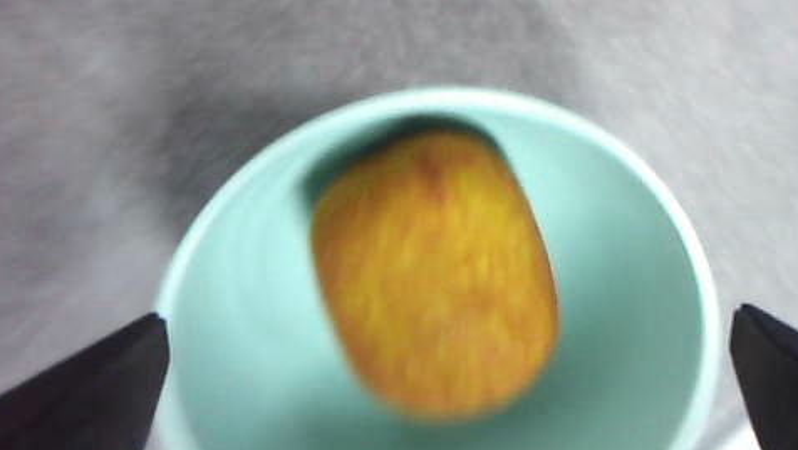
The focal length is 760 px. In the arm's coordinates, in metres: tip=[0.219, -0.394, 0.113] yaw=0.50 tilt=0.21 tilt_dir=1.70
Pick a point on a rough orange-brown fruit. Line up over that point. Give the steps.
Rough orange-brown fruit: at (436, 272)
Spot straight below the gripper: (442, 247)
Gap right in the picture ≈ -0.002 m
Gap up in the picture ≈ -0.006 m
Picture right, in the arm's axes = (cos(yaw), sin(yaw)) = (cos(0.50), sin(0.50)) = (0.878, 0.479)
Picture up, in the arm's axes = (-sin(yaw), cos(yaw)) = (-0.479, 0.878)
Move = gap right × picture right + gap up × picture up = -0.002 × (0.878, 0.479) + (-0.006) × (-0.479, 0.878) = (0.001, -0.006) m
New position = tip + move = (0.219, -0.394) + (0.001, -0.006) = (0.220, -0.400) m
Length of the move = √(0.001² + (-0.006)²) = 0.006 m
Lined up before moving (within 0.02 m)? 0.006 < 0.02, so yes
